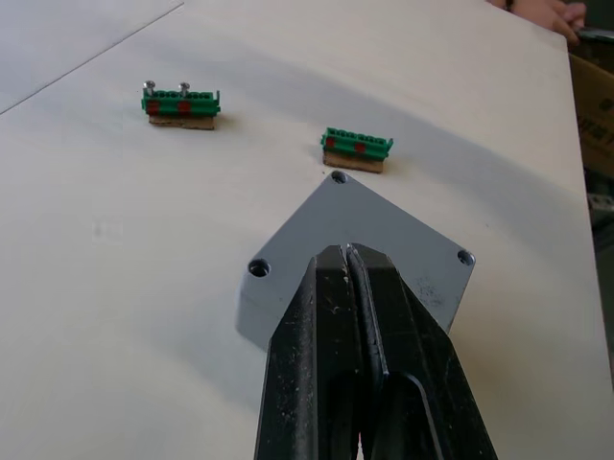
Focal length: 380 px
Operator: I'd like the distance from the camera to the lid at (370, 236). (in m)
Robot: 0.16 m
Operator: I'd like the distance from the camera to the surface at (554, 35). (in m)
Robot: 0.53 m
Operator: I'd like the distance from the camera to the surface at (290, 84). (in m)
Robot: 0.30 m
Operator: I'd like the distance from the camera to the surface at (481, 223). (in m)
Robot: 0.26 m
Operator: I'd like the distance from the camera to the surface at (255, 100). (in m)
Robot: 0.28 m
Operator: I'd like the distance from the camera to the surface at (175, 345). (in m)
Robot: 0.17 m
